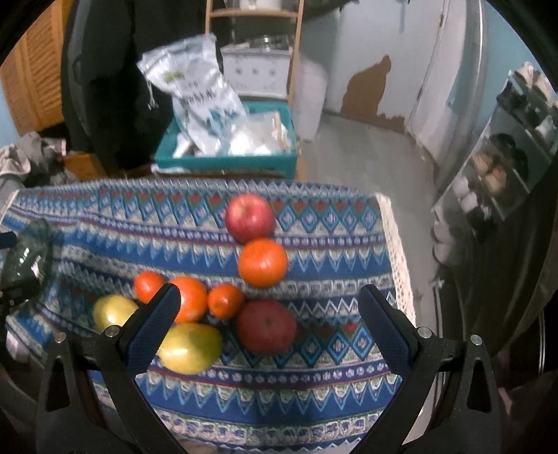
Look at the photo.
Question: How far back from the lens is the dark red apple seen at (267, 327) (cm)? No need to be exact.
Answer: 21 centimetres.

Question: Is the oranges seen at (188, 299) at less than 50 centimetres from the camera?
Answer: Yes.

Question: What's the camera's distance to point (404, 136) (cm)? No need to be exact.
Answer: 137 centimetres.

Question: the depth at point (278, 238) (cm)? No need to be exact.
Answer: 34 centimetres.

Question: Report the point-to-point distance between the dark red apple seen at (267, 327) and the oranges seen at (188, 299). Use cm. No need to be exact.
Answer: 10 centimetres.

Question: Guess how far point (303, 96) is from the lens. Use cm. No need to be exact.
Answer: 91 centimetres.

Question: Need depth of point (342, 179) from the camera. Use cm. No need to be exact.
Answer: 99 centimetres.

